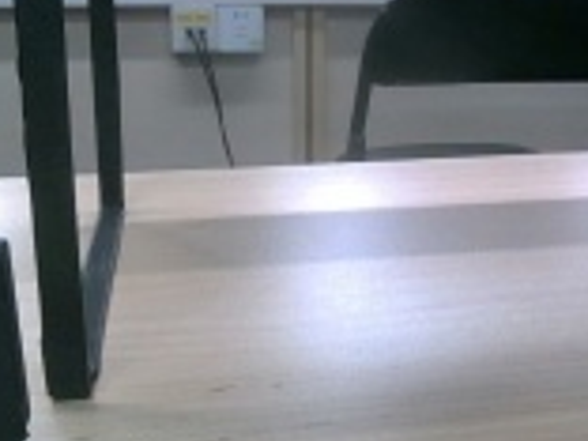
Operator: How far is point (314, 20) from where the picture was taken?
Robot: Roughly 151.8 centimetres
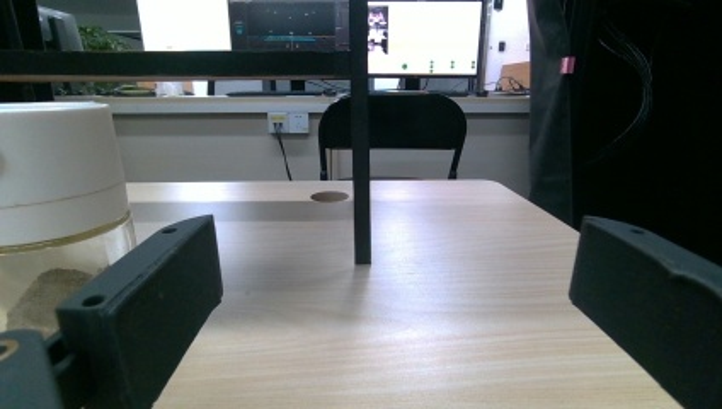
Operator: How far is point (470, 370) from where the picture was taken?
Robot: Roughly 15.8 centimetres
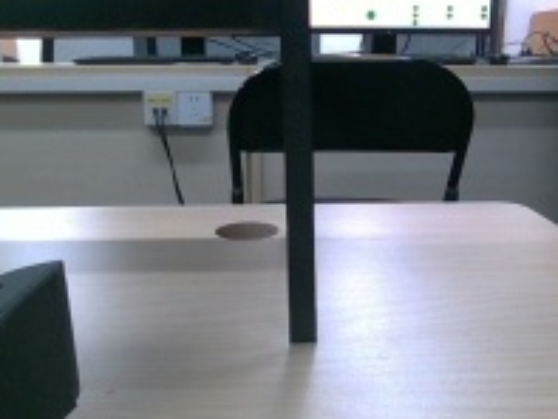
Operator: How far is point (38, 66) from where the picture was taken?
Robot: Roughly 152.1 centimetres
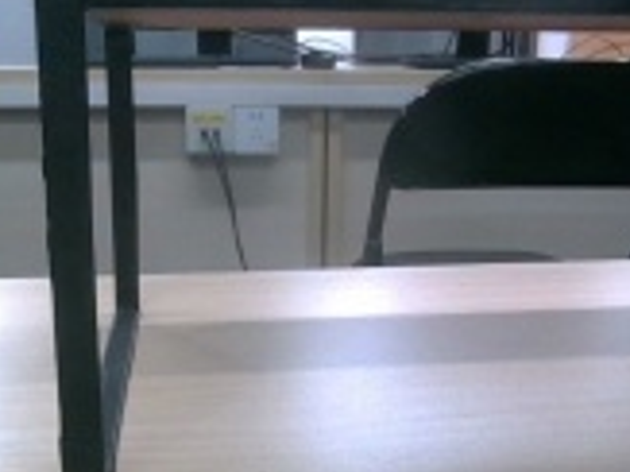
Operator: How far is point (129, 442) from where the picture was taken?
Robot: Roughly 30.4 centimetres
